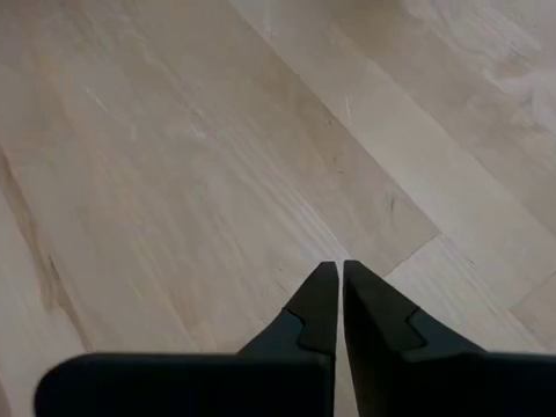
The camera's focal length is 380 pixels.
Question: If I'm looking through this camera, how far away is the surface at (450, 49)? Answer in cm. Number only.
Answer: 24

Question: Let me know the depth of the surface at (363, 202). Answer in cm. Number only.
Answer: 21

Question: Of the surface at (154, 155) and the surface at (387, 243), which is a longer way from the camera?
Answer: surface at (154, 155)

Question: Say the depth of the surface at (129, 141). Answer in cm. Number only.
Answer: 25

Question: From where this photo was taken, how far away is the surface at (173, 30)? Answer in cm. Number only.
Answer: 28

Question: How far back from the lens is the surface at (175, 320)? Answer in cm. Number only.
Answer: 20

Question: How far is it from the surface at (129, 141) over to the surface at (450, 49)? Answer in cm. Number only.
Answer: 22

